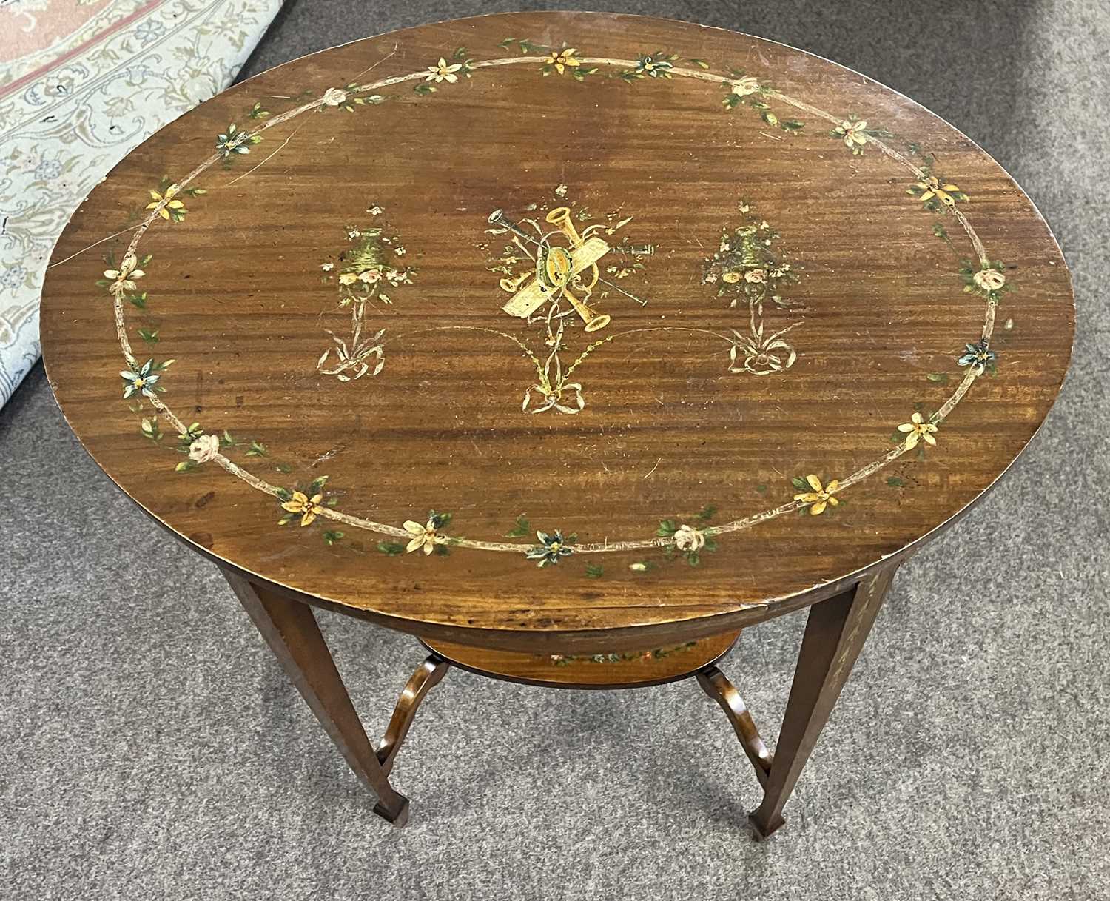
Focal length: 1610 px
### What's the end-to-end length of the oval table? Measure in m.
around 0.8 meters

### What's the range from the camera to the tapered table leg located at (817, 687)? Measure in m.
1.3 meters from the camera.

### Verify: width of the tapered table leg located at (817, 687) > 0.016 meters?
yep

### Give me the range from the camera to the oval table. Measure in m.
I'd estimate 1.3 meters.

